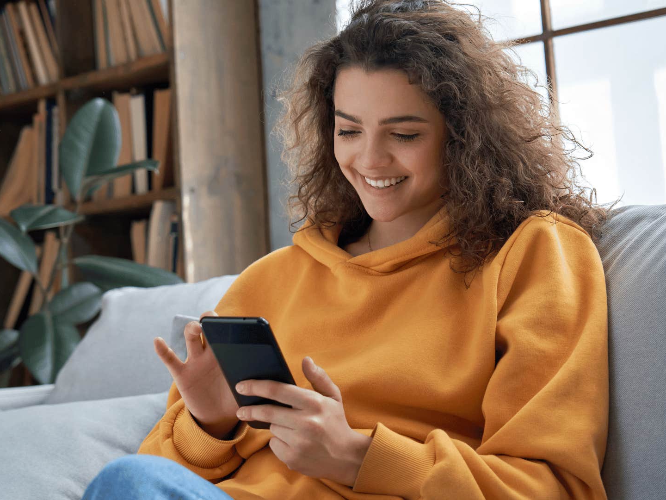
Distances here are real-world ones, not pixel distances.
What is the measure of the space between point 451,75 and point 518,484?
0.56 m

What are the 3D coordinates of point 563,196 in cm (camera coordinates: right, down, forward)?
(35, -8, 113)

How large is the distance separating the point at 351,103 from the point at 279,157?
140cm

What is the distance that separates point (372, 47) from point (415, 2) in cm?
12

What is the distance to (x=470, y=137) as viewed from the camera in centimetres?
107

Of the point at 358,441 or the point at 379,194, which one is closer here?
the point at 358,441

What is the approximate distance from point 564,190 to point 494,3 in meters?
1.20

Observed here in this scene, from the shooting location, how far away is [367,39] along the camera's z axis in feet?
3.54

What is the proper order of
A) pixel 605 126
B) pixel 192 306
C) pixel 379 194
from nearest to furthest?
pixel 379 194, pixel 192 306, pixel 605 126

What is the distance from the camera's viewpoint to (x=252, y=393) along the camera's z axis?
32.6 inches

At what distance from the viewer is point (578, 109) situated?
2.04 metres

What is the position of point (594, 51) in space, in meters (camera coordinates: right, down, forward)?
(0.69, -0.53, 2.01)

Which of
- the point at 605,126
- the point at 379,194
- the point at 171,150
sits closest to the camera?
the point at 379,194

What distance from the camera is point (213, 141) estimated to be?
2.31m

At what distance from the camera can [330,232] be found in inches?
48.7

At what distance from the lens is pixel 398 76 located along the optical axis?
1.05 metres

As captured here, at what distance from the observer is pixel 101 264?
2.22 meters

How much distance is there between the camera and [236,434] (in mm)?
1069

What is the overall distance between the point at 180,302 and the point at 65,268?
1.08 m

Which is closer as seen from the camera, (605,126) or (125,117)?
(605,126)

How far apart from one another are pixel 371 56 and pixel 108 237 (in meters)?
1.87

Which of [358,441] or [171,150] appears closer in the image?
[358,441]

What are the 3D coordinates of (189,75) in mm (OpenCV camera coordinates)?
(-433, -528, 2255)
